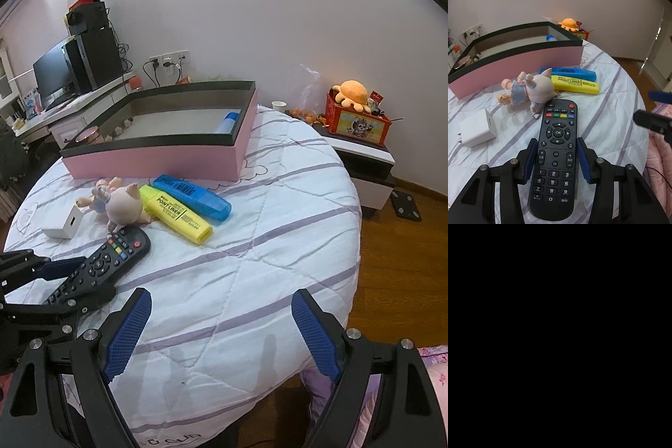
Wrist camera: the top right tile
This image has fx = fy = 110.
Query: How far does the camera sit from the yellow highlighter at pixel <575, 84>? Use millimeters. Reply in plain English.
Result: The depth of the yellow highlighter at pixel <575, 84> is 161 millimeters.
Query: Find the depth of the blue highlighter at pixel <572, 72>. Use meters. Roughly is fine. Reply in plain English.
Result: The blue highlighter at pixel <572, 72> has a depth from the camera of 0.17 meters.
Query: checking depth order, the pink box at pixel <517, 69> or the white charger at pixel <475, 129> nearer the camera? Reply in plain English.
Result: From the camera's viewpoint, the closer of the pink box at pixel <517, 69> and the white charger at pixel <475, 129> is the white charger.
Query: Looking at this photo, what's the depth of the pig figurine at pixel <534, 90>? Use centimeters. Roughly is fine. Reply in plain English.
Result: Seen from the camera, the pig figurine at pixel <534, 90> lies at a depth of 12 centimeters.
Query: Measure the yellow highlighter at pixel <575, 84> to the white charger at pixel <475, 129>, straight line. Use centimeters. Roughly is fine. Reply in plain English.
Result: Between the yellow highlighter at pixel <575, 84> and the white charger at pixel <475, 129>, the distance is 16 centimeters.
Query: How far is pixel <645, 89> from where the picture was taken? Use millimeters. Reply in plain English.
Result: Relative to the camera, pixel <645, 89> sits at a depth of 1345 millimeters.
